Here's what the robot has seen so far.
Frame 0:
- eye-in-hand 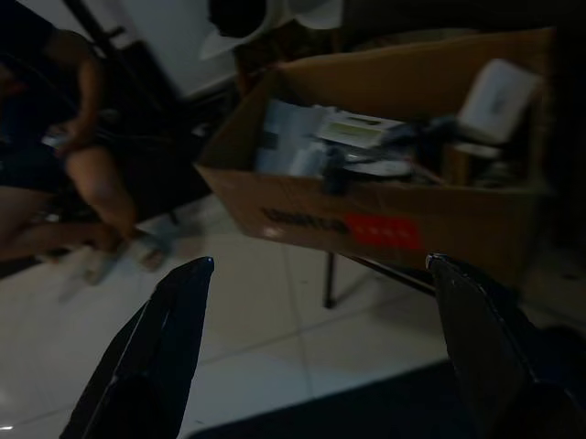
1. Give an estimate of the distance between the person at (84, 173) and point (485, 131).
~105.5 cm
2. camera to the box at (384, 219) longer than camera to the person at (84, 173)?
no
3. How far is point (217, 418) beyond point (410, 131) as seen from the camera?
~34.0 cm
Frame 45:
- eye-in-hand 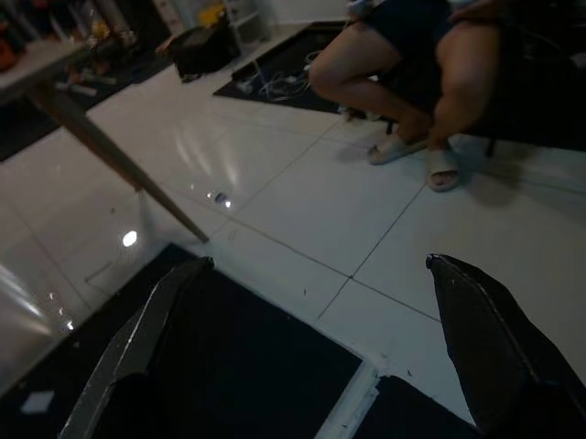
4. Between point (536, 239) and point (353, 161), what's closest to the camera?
point (536, 239)
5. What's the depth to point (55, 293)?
~135.1 cm
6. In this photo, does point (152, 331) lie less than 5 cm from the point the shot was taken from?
no
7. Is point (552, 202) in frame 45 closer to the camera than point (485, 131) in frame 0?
no
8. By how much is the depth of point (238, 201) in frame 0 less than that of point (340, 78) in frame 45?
58.9 cm
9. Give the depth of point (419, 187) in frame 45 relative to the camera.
~120.2 cm
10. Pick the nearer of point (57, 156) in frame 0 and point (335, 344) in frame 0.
point (335, 344) in frame 0
